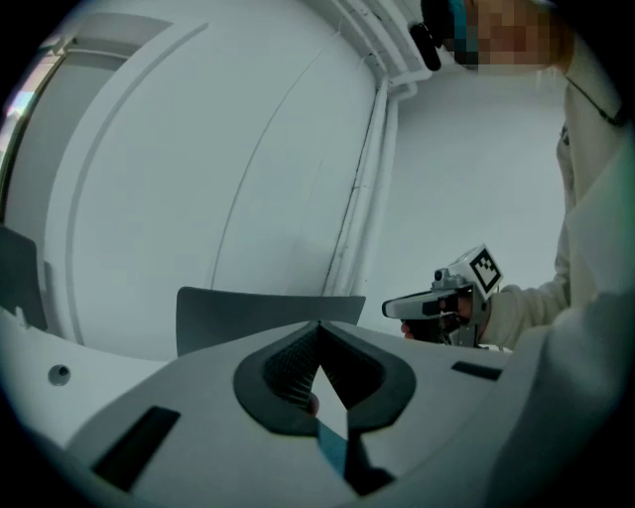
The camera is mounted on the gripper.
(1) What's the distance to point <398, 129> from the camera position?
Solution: 1147 millimetres
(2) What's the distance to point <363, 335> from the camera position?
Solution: 78 millimetres
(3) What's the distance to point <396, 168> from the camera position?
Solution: 1080 millimetres
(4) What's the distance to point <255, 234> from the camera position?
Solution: 487 millimetres
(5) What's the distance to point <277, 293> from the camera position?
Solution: 584 millimetres
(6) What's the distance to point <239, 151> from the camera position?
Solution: 393 millimetres
